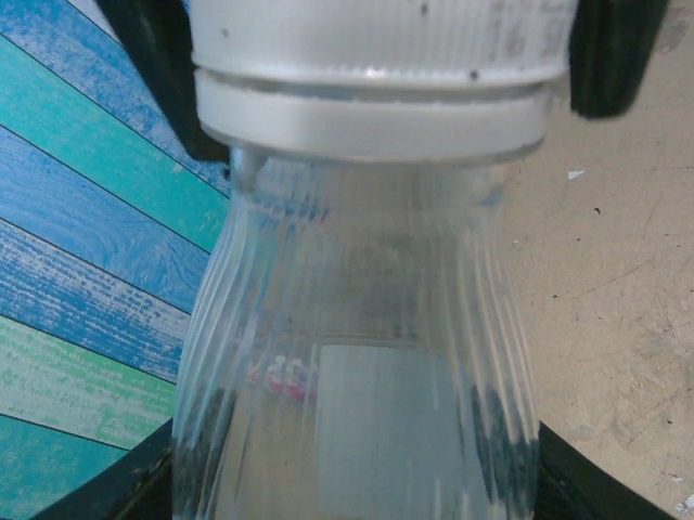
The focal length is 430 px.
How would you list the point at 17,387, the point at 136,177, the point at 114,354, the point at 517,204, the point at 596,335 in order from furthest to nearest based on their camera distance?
the point at 136,177 → the point at 114,354 → the point at 17,387 → the point at 517,204 → the point at 596,335

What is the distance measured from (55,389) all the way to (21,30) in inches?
17.15

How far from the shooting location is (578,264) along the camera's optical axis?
0.318m

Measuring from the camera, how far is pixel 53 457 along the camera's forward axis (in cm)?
49.0

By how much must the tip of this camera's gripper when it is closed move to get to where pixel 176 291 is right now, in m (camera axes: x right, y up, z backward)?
(-0.249, -0.012, -0.512)

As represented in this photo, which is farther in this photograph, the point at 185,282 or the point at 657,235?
the point at 185,282

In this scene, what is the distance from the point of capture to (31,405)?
19.00 inches

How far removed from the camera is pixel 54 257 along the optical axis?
0.512 m

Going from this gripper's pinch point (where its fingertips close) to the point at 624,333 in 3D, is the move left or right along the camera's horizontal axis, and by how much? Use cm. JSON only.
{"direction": "right", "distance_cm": 17.8}

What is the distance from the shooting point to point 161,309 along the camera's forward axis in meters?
0.591

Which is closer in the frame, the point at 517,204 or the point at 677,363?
the point at 677,363

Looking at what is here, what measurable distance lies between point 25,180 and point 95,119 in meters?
0.119

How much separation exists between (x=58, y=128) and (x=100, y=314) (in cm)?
24.1

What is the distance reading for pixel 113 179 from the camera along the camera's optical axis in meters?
0.566

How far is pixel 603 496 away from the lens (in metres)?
0.053

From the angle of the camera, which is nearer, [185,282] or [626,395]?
[626,395]

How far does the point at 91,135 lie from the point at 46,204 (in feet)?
0.355

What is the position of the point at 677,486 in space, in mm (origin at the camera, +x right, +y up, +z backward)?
(170, -117, -217)

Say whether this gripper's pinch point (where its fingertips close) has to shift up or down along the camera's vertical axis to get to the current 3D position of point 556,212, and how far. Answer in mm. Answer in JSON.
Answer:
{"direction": "up", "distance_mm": 73}

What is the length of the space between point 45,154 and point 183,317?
10.63 inches

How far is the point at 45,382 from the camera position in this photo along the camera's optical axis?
493mm

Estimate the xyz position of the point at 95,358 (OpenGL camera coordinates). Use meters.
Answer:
(-0.320, -0.123, -0.531)

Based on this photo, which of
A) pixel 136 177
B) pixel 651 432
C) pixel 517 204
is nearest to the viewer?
pixel 651 432

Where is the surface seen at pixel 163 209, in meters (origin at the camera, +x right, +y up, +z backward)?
(-0.267, 0.073, -0.606)

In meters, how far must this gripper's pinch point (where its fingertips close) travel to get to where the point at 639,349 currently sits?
0.246

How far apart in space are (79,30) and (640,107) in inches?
25.88

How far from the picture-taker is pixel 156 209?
600 mm
